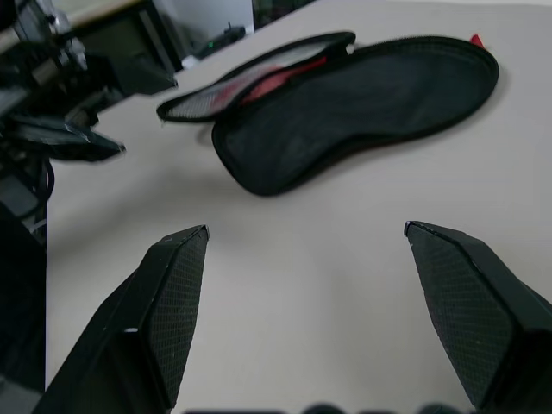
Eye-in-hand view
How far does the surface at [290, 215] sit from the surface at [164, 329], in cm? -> About 19.4 cm
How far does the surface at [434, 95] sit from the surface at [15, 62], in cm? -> About 31.6 cm
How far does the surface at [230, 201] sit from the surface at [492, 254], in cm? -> About 23.6 cm
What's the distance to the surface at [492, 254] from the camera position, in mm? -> About 74 mm
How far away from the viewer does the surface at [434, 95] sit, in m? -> About 0.299 m
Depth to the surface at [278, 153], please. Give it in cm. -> About 30.3 cm
